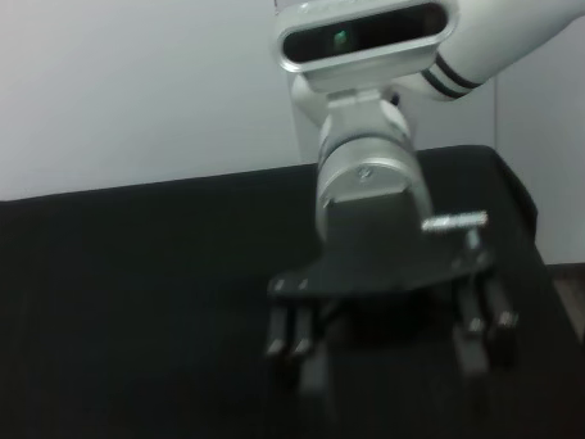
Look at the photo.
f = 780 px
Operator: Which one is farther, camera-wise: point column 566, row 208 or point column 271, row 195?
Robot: Point column 566, row 208.
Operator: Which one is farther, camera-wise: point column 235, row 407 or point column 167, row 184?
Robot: Point column 167, row 184.
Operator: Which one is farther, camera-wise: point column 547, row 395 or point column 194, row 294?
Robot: Point column 194, row 294.
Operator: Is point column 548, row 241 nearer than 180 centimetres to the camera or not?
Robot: Yep.
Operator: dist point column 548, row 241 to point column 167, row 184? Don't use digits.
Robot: Fifty-eight centimetres.
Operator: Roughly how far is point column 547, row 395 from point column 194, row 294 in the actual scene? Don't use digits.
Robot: Thirty centimetres.
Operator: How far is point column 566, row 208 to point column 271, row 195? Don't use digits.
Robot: Forty-nine centimetres.
